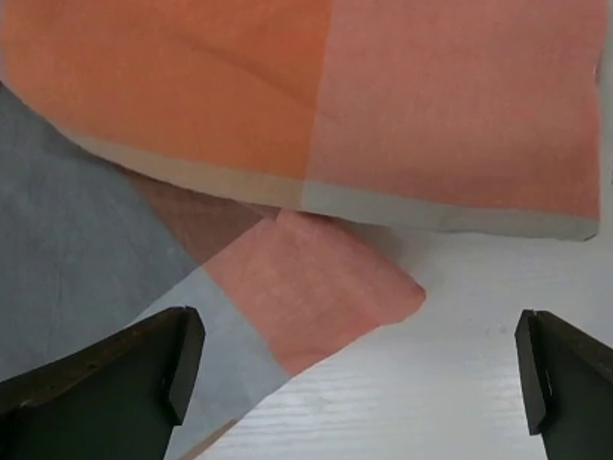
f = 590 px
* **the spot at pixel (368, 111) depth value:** 20 cm
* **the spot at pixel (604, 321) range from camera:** 24 cm
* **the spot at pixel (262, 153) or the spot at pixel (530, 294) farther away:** The spot at pixel (530, 294)
